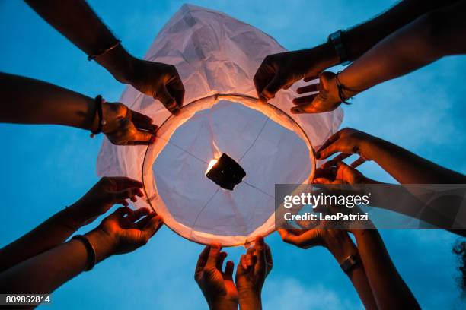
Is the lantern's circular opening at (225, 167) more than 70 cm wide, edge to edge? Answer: no
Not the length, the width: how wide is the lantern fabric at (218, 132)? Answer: about 49.5 cm
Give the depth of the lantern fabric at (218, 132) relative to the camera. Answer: about 116.3 cm
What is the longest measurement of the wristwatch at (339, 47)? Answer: about 6.6 cm
